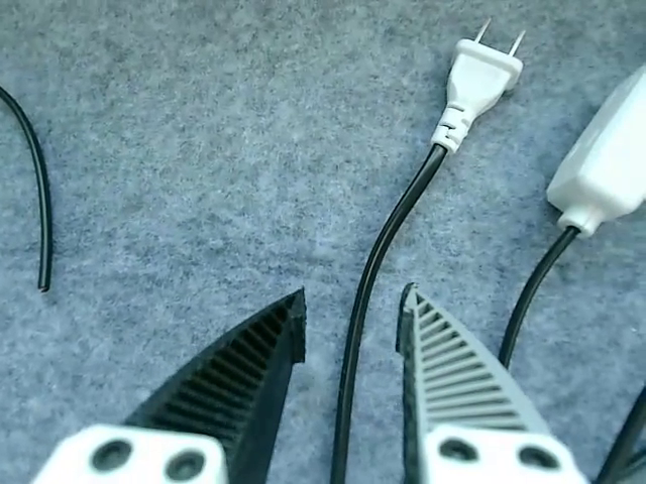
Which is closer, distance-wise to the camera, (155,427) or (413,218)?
(155,427)

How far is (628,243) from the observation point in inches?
5.87

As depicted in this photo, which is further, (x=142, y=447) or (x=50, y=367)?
(x=50, y=367)

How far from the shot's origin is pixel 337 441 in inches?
5.44

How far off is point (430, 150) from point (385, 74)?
0.036 meters

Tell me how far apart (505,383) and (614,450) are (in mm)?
75

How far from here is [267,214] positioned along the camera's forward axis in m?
0.157

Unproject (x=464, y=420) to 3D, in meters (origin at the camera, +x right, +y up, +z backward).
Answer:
(0.025, -0.032, -0.082)

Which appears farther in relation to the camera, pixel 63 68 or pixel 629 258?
pixel 63 68

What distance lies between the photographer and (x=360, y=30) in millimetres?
170

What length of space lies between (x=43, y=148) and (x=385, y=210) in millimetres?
126

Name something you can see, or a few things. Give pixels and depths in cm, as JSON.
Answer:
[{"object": "white two-prong plug", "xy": [485, 71], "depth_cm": 15.4}]

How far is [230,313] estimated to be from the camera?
0.495 feet

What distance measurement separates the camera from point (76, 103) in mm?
170

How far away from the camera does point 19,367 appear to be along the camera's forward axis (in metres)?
0.151

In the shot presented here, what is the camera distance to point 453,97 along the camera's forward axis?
15.3cm

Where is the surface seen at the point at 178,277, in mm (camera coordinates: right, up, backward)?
(-49, -12, -154)
